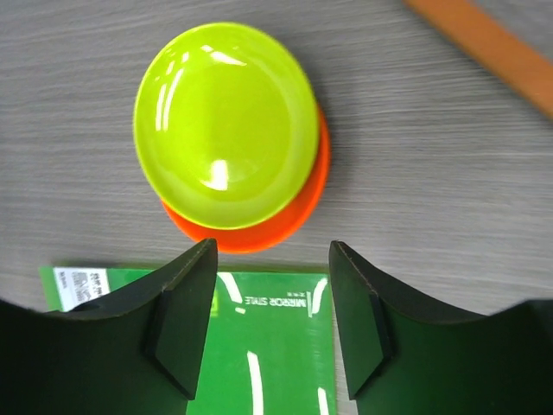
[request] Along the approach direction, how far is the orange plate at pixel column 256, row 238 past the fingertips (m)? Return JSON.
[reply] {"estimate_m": 0.069}
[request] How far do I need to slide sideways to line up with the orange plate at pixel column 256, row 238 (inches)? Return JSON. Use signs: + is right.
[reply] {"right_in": -0.6}
